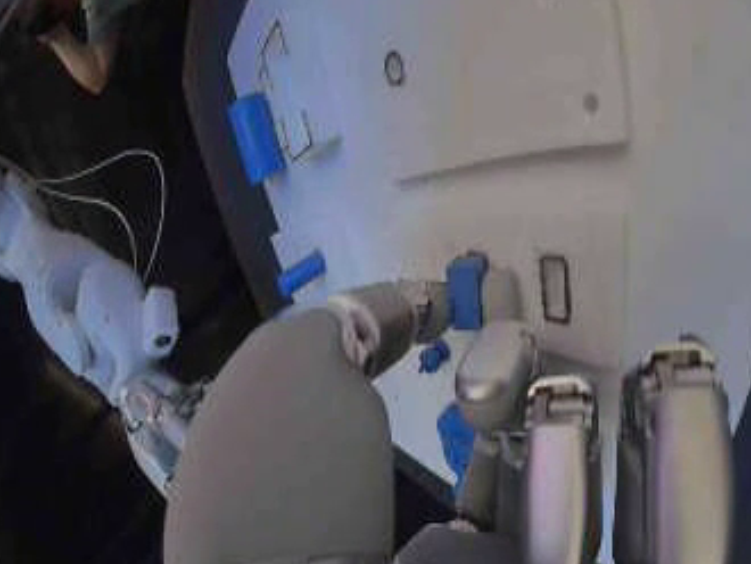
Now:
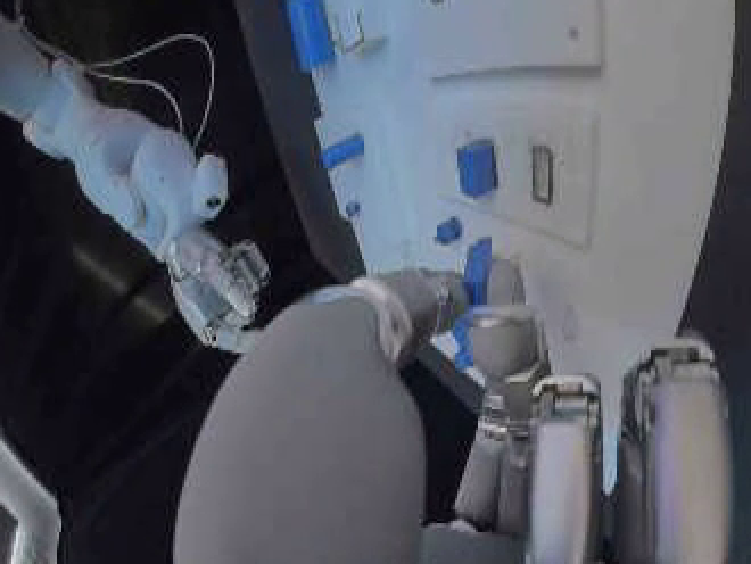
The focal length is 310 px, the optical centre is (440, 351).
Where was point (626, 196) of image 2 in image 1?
[667, 303]
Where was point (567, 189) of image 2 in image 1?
[590, 305]
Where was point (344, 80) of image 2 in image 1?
[298, 191]
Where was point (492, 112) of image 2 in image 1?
[482, 217]
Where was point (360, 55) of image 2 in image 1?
[312, 161]
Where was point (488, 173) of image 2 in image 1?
[483, 296]
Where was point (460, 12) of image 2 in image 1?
[431, 93]
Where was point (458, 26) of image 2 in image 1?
[429, 111]
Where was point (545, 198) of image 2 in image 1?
[560, 318]
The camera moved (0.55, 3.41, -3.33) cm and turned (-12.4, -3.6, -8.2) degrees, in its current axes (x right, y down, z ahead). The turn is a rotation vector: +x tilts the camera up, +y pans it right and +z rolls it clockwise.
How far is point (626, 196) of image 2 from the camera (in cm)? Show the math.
Match in image 1: (667, 303)
Lens distortion: too large to triangulate
Estimated depth ~ 11.5 cm
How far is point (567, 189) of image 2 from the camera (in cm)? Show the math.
Match in image 1: (590, 305)
Lens distortion: too large to triangulate
Estimated depth ~ 13.4 cm
